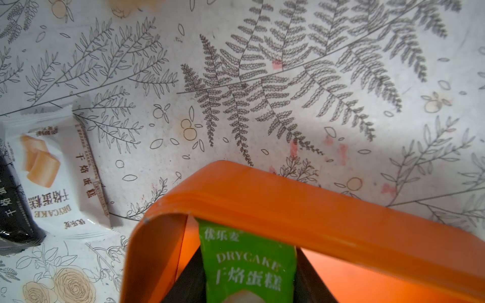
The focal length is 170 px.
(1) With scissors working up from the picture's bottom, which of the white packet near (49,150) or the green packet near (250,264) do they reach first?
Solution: The green packet
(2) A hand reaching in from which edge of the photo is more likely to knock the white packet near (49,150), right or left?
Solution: Left
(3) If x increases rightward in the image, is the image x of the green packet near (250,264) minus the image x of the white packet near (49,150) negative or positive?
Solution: Positive
